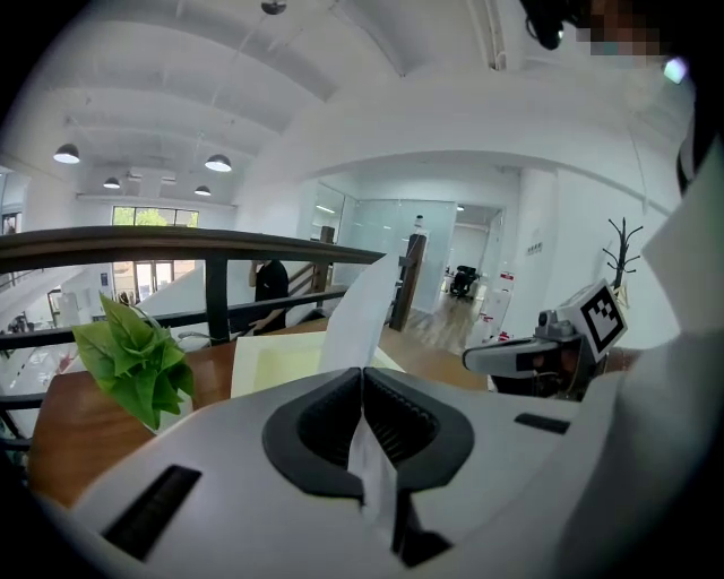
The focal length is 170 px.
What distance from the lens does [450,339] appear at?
7.867 ft

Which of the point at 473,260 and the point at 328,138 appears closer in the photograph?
the point at 328,138

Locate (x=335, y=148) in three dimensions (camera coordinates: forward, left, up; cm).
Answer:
(214.2, 39.7, 206.5)

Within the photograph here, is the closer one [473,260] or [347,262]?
[347,262]

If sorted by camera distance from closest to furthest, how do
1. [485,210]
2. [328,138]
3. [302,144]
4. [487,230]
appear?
[328,138]
[302,144]
[485,210]
[487,230]

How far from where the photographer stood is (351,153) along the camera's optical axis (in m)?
1.998

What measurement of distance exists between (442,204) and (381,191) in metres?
1.470

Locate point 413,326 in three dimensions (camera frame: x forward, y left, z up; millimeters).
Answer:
(2764, -865, -676)

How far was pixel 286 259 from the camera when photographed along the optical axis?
540 millimetres

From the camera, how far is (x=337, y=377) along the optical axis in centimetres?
9.0

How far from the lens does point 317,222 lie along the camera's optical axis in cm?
380.1

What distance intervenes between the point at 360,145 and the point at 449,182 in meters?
2.125

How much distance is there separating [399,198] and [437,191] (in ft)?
2.797

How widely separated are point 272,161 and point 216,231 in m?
4.295

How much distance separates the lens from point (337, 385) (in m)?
0.082

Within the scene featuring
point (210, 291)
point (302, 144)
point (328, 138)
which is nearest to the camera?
point (210, 291)

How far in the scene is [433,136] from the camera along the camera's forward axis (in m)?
1.375

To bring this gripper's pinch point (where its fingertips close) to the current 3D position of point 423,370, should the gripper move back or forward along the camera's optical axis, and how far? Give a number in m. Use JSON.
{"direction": "forward", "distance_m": 0.319}

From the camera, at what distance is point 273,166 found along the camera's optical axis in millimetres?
3131

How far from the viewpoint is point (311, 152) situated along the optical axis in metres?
2.441

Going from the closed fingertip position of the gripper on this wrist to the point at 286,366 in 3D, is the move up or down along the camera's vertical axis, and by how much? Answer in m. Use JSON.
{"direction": "down", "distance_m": 0.127}

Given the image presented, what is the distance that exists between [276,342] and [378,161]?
233.5 cm

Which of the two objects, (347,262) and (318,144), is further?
(318,144)

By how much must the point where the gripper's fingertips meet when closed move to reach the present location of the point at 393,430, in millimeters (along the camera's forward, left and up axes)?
(-35, -9, -24)

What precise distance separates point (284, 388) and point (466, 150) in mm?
2060

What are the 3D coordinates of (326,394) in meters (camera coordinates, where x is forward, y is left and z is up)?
(0.073, 0.017, -0.051)

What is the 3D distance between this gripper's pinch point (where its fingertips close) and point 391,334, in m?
0.540
